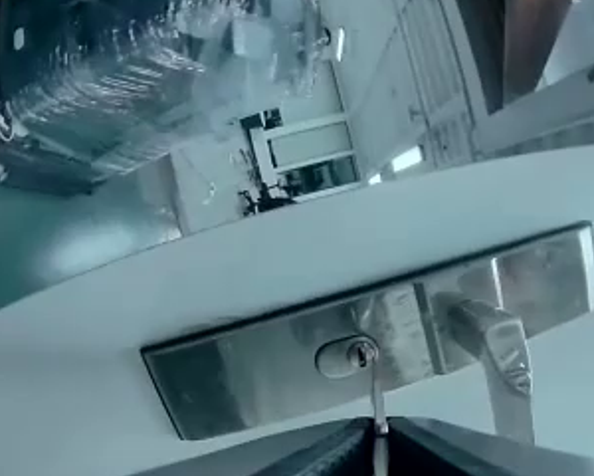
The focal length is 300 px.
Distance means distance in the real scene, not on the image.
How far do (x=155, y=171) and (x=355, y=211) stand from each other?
79.62 inches

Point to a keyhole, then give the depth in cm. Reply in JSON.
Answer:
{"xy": [355, 354], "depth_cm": 16.8}

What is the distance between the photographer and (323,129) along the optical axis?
4.153 m

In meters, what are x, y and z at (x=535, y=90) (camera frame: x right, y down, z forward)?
(1.382, -0.973, 1.380)

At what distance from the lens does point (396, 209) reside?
0.175 meters

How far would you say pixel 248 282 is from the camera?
18.1 cm

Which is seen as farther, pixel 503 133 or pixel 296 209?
pixel 503 133

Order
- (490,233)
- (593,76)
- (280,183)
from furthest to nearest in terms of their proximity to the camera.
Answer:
(280,183), (593,76), (490,233)

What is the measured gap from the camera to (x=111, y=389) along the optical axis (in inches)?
7.63

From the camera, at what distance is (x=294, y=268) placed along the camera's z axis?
7.04 inches

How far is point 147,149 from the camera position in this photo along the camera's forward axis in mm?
1017

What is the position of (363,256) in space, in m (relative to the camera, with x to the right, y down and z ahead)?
(0.039, 0.011, 0.175)

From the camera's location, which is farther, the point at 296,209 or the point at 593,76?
the point at 593,76

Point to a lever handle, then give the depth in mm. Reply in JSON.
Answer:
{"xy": [501, 354], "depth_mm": 115}

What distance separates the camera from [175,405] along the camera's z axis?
0.181 meters

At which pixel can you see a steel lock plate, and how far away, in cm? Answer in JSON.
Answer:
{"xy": [236, 375], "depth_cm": 17.6}

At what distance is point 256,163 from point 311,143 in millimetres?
799

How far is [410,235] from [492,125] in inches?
92.05

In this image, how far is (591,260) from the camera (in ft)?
0.517

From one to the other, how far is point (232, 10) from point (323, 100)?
386.7 cm

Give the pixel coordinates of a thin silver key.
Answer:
(377,397)
